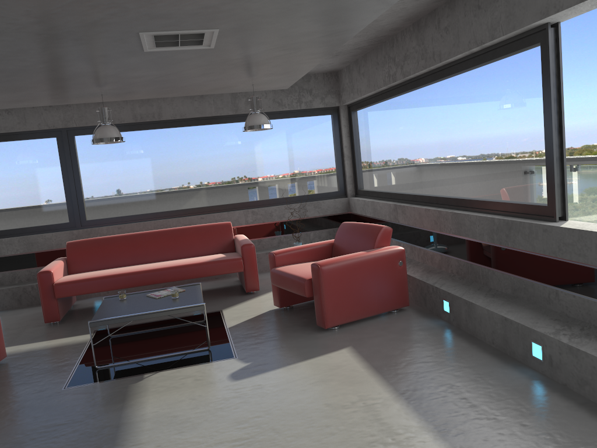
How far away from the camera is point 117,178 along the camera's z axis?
783 centimetres

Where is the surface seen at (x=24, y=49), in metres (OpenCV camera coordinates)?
(-2.00, -1.28, 3.78)

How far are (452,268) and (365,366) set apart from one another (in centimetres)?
190

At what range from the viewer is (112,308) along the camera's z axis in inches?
195

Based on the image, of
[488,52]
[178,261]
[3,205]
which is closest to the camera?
[488,52]

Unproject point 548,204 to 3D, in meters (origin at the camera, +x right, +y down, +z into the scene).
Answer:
(1.98, -0.15, 4.08)

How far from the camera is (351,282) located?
16.3ft

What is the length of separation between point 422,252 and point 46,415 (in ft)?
13.7

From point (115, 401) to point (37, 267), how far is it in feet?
14.8

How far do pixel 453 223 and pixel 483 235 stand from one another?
20.8 inches

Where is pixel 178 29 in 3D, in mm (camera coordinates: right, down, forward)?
(-850, -1380, 3670)

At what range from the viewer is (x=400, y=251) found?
5250mm

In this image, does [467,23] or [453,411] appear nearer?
[453,411]

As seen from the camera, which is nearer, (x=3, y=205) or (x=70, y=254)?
(x=70, y=254)

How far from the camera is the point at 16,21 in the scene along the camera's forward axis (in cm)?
315

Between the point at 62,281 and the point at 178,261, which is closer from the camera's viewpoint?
the point at 62,281

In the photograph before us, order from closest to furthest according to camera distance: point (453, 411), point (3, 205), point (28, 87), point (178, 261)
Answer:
point (453, 411)
point (28, 87)
point (178, 261)
point (3, 205)

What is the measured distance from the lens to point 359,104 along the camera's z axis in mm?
7886

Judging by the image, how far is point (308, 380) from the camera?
3.88 metres

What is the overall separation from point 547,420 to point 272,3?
302 centimetres

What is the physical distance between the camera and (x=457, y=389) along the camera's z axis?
3.49 meters

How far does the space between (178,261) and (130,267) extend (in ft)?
1.99

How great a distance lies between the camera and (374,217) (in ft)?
24.5
